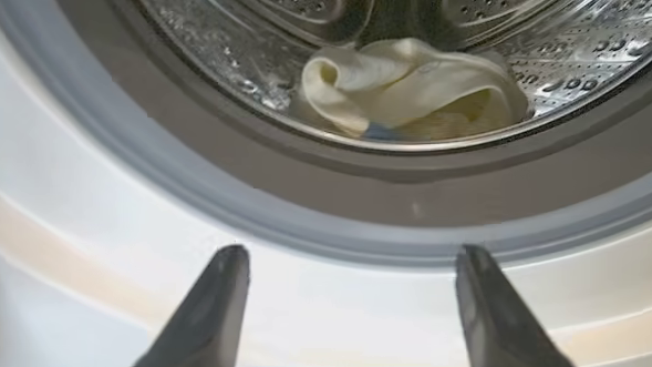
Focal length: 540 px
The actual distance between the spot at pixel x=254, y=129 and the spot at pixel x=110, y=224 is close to 8.5 cm.
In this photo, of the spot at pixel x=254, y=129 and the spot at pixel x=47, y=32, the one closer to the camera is the spot at pixel x=47, y=32.
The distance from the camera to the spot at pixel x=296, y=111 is 32.8 cm.
